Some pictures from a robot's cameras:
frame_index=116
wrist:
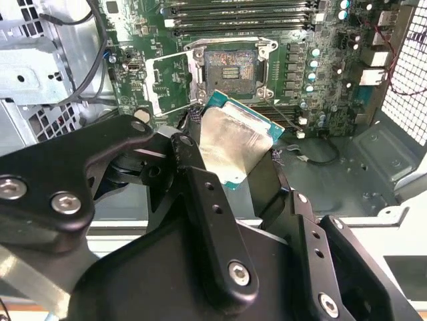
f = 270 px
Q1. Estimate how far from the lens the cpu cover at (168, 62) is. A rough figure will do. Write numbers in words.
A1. Twelve inches.

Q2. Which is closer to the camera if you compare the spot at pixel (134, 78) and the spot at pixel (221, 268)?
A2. The spot at pixel (221, 268).

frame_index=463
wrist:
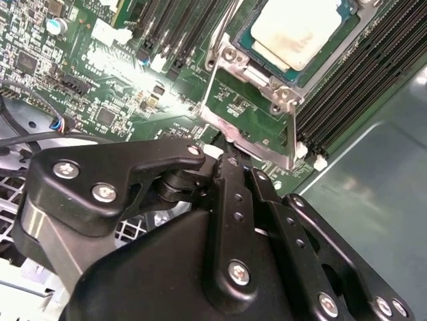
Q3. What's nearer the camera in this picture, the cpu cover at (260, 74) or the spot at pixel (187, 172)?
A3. The spot at pixel (187, 172).

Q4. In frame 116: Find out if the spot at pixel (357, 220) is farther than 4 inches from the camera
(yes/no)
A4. Yes.

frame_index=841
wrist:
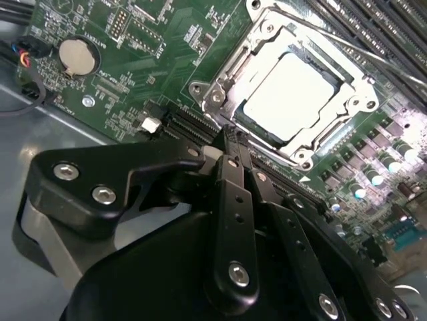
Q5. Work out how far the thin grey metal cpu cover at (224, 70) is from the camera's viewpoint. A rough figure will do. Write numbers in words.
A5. Six inches.

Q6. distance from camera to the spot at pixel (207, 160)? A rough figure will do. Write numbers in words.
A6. Five inches.

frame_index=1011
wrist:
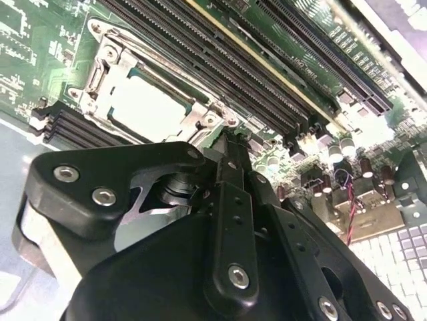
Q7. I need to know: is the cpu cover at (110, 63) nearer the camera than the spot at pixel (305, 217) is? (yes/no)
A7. No.

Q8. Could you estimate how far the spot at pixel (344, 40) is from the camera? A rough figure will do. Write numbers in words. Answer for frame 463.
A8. Seven inches.

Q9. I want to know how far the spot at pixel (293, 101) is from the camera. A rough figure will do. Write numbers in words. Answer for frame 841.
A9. Six inches.

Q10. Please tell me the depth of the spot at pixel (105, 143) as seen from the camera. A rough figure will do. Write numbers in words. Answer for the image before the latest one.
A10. Seven inches.

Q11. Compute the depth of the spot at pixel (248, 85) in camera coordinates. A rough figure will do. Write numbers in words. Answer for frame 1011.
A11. Six inches.

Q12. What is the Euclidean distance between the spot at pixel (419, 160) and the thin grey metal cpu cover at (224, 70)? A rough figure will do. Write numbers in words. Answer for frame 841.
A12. Six inches.

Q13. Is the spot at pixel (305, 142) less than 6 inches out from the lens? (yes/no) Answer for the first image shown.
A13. No.

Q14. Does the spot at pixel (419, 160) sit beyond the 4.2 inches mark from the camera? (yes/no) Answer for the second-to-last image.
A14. Yes.

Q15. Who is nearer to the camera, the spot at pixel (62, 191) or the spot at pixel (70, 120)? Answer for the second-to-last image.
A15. The spot at pixel (62, 191).

